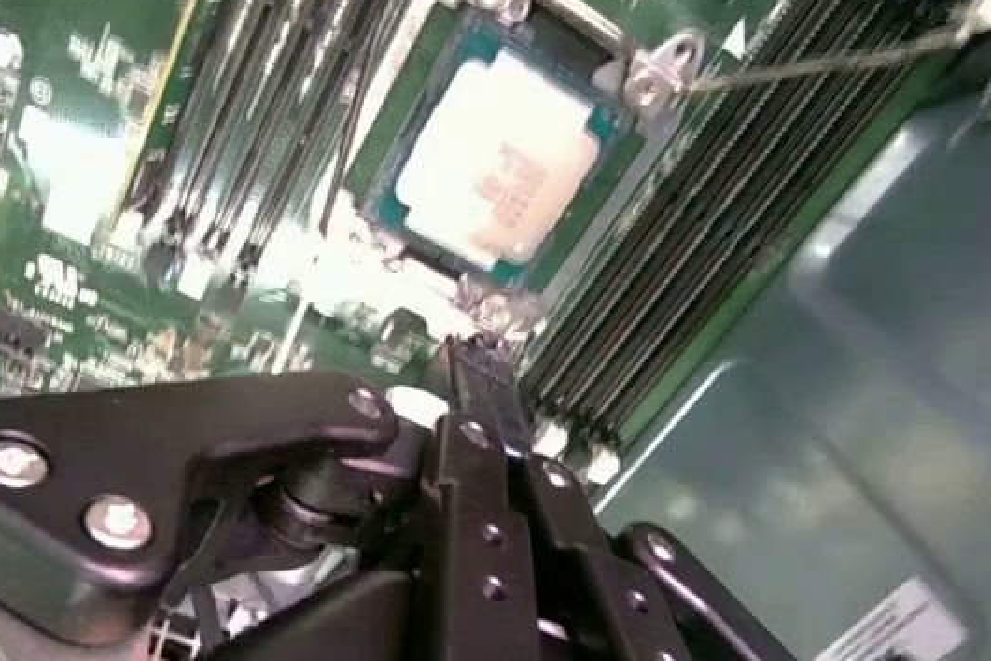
- The cpu: how wide? (in inches)
= 1.9
